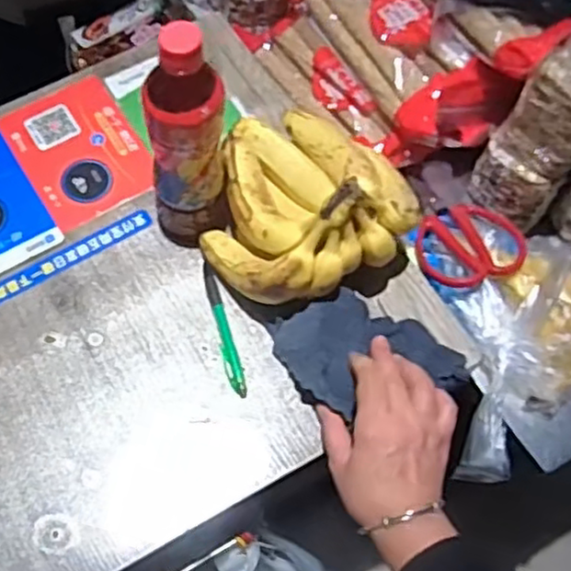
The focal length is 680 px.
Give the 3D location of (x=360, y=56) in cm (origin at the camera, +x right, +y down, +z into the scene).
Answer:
(7.1, -23.3, 75.2)

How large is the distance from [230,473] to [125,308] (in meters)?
0.184

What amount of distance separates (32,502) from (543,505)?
1217mm

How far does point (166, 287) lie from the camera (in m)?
0.636

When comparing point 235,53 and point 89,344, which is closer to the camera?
point 89,344

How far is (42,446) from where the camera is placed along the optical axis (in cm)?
55.4

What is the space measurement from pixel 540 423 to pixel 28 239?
1.737ft

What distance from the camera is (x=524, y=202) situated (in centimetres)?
71.5

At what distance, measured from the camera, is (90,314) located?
61.5 cm

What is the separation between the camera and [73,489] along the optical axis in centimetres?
54.0

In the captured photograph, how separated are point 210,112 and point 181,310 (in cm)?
19.0

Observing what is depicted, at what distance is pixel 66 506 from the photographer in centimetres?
53.3

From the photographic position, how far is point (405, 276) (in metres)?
0.665

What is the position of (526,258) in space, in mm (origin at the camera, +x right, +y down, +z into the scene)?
(226, -20, 698)

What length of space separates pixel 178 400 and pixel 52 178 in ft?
0.887

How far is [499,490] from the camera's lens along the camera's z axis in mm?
1445

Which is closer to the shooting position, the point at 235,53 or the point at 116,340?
the point at 116,340

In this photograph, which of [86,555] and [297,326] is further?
[297,326]

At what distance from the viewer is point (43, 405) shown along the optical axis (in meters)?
0.570

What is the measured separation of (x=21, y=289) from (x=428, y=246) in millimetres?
406

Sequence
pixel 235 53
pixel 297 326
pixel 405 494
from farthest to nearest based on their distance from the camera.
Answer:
1. pixel 235 53
2. pixel 297 326
3. pixel 405 494

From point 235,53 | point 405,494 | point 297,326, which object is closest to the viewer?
point 405,494

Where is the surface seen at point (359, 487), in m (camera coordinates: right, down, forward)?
(0.054, 0.158, 0.517)
